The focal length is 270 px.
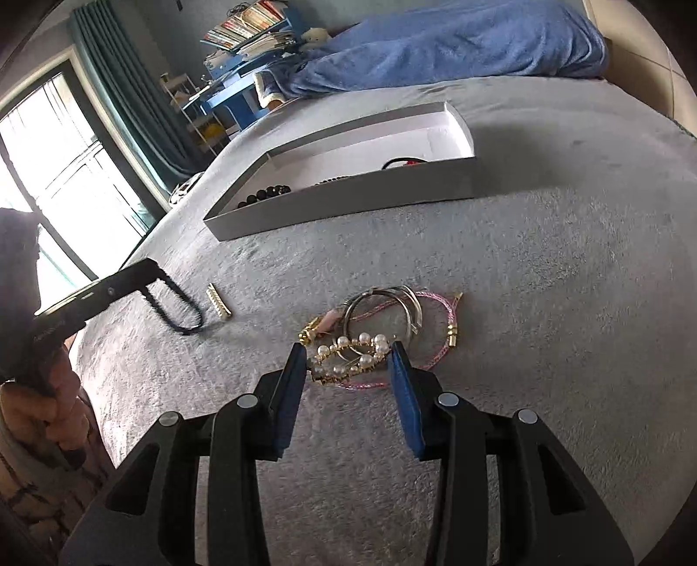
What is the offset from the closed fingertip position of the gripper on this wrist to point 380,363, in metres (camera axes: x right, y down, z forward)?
(0.017, 0.003, 0.003)

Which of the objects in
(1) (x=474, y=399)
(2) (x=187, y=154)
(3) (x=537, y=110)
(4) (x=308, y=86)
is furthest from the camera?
(2) (x=187, y=154)

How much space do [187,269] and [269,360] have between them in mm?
218

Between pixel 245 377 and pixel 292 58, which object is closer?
pixel 245 377

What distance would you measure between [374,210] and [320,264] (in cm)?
7.0

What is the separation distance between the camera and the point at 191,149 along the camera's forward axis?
5.663 feet

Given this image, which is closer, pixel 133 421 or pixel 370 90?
pixel 133 421

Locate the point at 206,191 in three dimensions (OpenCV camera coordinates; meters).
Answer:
(-0.300, -0.205, 0.502)

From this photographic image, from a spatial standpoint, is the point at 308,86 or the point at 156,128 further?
the point at 156,128

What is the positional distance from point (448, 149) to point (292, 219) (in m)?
0.187

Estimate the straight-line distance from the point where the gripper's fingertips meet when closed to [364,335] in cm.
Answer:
1.5

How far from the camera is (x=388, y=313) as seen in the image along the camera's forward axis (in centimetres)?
15.4

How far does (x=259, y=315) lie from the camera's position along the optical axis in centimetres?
19.2

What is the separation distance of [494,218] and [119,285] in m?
0.266

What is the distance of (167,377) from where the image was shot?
0.184 metres

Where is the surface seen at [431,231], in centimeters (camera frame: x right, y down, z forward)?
(6.2, -3.9, 18.5)

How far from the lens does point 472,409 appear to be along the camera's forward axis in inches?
2.74

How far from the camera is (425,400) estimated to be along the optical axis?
3.07 inches

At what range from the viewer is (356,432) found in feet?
0.371

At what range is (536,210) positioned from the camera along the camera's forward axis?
0.159 meters

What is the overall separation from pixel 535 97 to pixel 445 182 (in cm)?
43.8

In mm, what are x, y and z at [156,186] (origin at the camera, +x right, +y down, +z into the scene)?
(-1488, -781, 1623)

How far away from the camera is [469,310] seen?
135 mm

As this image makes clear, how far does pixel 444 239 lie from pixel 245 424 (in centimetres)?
16.3

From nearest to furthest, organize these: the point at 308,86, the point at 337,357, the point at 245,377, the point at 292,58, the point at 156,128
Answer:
1. the point at 337,357
2. the point at 245,377
3. the point at 308,86
4. the point at 292,58
5. the point at 156,128

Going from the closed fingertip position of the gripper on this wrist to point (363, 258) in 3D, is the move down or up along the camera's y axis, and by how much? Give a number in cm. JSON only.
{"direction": "up", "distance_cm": 5.6}

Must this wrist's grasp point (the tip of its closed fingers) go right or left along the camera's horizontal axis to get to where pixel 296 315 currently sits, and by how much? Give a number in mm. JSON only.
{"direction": "left", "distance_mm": 34}
